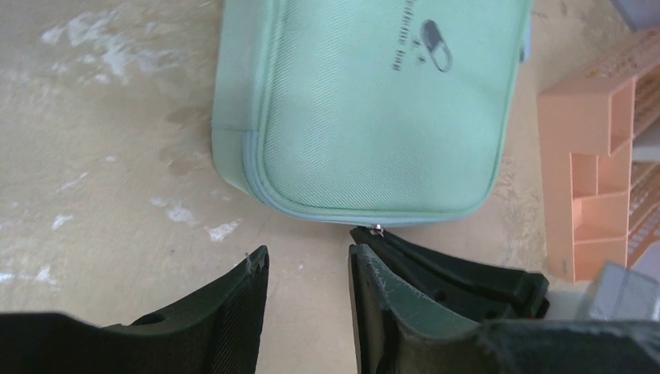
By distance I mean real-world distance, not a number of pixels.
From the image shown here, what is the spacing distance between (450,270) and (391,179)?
0.075 m

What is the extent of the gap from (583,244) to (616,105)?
0.758 feet

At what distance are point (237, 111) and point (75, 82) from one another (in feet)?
0.359

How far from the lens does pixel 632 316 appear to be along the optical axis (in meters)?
0.160

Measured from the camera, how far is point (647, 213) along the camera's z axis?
2.102ft

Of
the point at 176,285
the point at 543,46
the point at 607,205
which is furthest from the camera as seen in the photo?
the point at 607,205

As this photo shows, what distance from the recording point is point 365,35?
0.705 ft

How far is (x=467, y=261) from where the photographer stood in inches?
9.36

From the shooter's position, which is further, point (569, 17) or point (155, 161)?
point (569, 17)

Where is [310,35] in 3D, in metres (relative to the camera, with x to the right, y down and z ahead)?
(-0.011, -0.086, 0.197)

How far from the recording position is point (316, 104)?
0.208 metres

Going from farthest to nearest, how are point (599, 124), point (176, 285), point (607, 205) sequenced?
point (607, 205)
point (599, 124)
point (176, 285)

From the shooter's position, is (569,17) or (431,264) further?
(569,17)

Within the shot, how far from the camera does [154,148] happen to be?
0.251 m

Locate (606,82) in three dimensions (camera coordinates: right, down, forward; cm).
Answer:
(35.8, -13.5, 44.4)

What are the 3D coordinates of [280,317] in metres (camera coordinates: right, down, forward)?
(-0.048, 0.127, 0.334)

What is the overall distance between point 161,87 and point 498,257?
1.606 ft

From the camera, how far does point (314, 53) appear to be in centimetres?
20.1

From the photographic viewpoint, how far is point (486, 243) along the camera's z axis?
0.489 meters

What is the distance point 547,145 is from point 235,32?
473 millimetres

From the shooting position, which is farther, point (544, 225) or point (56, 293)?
point (544, 225)

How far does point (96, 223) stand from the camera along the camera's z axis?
0.241 meters

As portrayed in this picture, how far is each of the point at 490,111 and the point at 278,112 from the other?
191 millimetres
